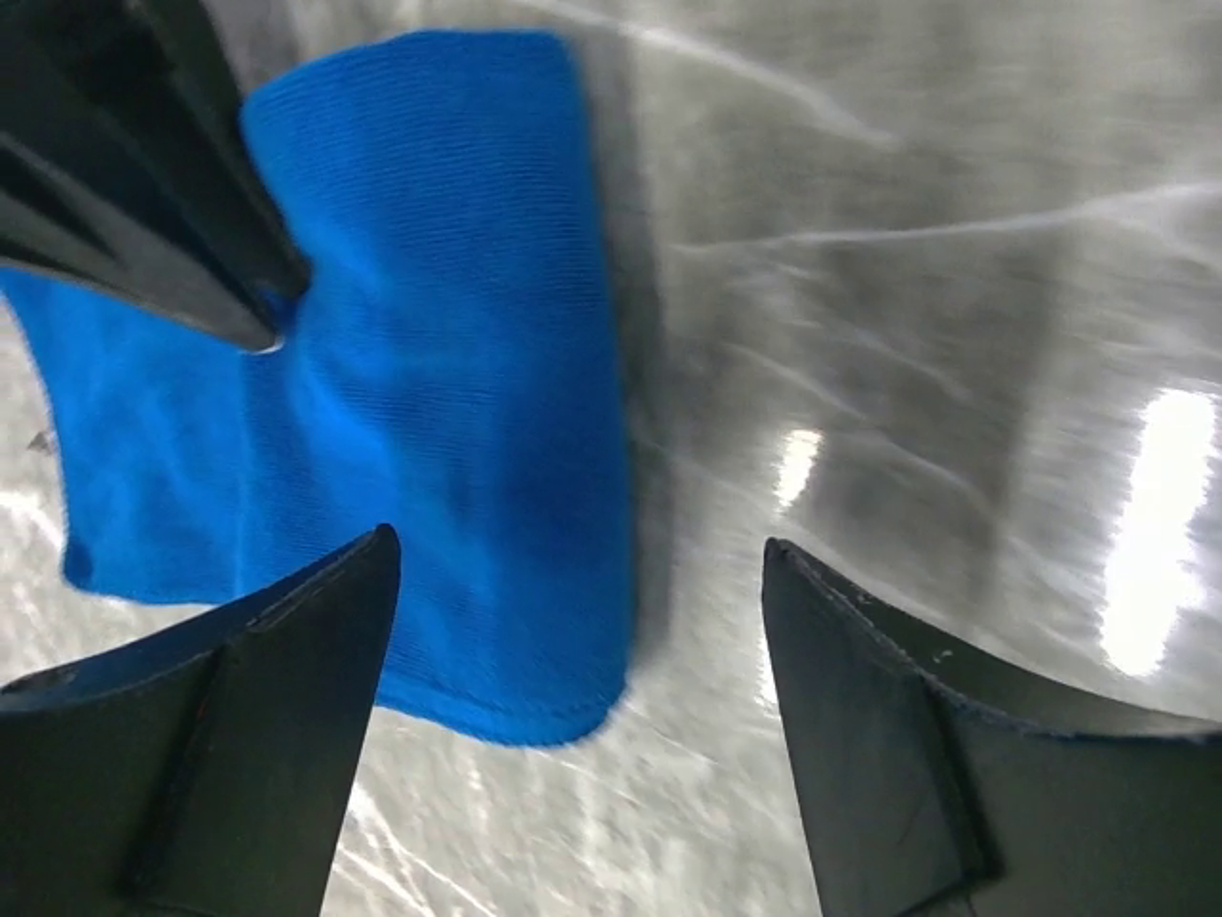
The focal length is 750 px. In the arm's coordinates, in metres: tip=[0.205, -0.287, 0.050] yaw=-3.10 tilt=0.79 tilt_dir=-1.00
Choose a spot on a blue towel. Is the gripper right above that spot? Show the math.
Blue towel: at (434, 400)
Going straight down, the gripper lands at: (598, 540)
Gap right in the image ≈ -0.033 m
Gap up in the image ≈ 0.028 m
Image right, in the arm's axes = (cos(yaw), sin(yaw)) = (cos(-3.10), sin(-3.10)) = (-0.999, -0.042)
Image up, in the arm's axes = (-sin(yaw), cos(yaw)) = (0.042, -0.999)
Move = gap right × image right + gap up × image up = -0.033 × (-0.999, -0.042) + 0.028 × (0.042, -0.999) = (0.034, -0.027) m
New position = tip + move = (0.205, -0.287) + (0.034, -0.027) = (0.239, -0.314) m
Distance to move = √(0.034² + (-0.027)²) = 0.043 m
Lined up (within 0.02 m)? 0.043 ≥ 0.02, so no
